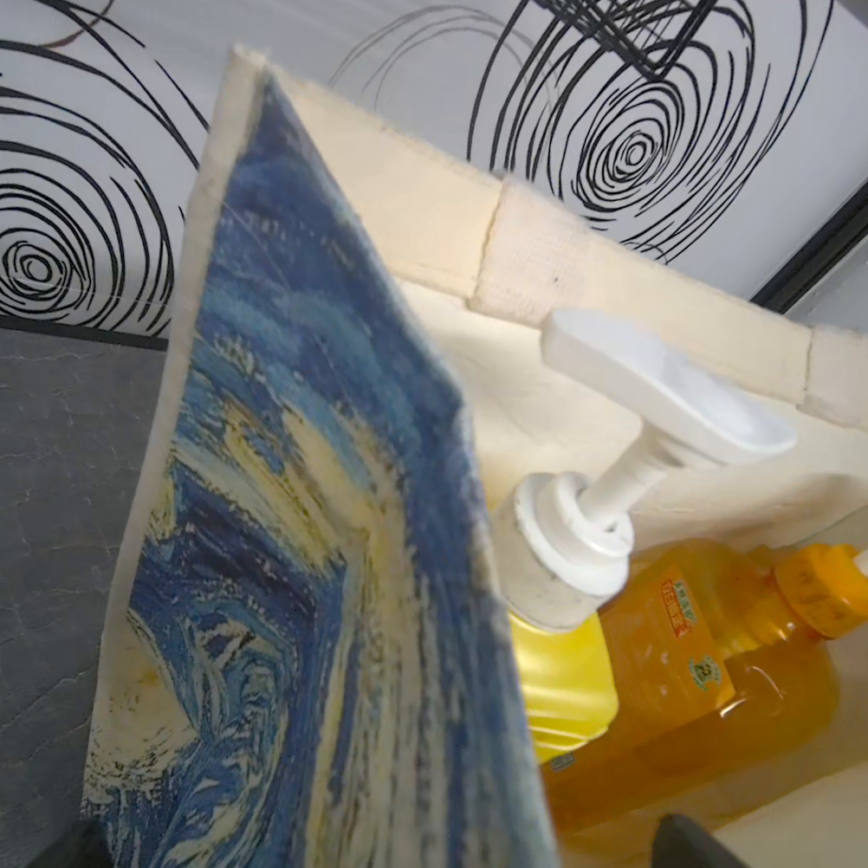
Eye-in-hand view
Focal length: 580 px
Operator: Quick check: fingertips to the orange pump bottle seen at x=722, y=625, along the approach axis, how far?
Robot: 14.9 centimeters
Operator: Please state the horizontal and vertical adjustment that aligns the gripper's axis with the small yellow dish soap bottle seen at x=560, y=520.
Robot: 4.2 centimeters right / 2.4 centimeters up
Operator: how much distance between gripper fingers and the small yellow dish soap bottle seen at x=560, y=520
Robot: 7.6 centimeters
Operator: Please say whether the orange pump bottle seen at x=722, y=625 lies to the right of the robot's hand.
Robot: yes
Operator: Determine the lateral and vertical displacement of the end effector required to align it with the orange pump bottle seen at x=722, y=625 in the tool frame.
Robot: 15.5 centimeters right / 7.5 centimeters down
